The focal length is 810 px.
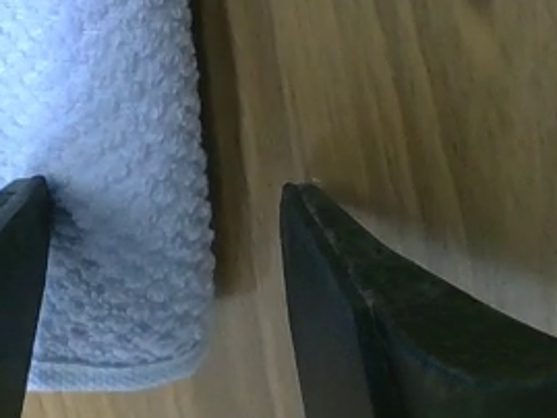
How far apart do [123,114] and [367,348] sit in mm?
77

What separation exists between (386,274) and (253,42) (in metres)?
0.07

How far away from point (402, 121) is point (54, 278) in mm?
72

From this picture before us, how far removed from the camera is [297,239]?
0.13 meters

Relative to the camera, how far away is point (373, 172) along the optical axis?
15.2 centimetres

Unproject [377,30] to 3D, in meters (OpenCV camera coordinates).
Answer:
(0.017, -0.031, 0.140)

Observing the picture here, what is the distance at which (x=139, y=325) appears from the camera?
0.16m

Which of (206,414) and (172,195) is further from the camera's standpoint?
(206,414)

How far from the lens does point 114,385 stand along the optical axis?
0.535 feet

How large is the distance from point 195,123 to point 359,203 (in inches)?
1.36

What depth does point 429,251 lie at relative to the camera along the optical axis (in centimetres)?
15.5

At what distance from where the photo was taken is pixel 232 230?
0.17 meters

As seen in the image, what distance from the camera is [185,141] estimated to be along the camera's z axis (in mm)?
147

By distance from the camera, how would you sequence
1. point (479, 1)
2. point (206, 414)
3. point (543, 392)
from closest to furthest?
point (543, 392), point (479, 1), point (206, 414)

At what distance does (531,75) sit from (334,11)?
0.112ft

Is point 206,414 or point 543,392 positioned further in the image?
point 206,414

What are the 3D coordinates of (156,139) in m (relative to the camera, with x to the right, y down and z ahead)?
(-0.022, -0.012, 0.143)

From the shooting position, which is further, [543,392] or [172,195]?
[172,195]

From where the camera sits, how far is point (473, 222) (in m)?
0.15

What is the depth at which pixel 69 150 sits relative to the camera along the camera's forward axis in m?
0.15

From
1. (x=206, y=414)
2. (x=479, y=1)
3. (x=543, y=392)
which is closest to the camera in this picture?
(x=543, y=392)

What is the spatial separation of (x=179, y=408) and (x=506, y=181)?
0.10m

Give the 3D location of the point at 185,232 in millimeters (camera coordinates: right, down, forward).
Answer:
(-18, 4, 153)
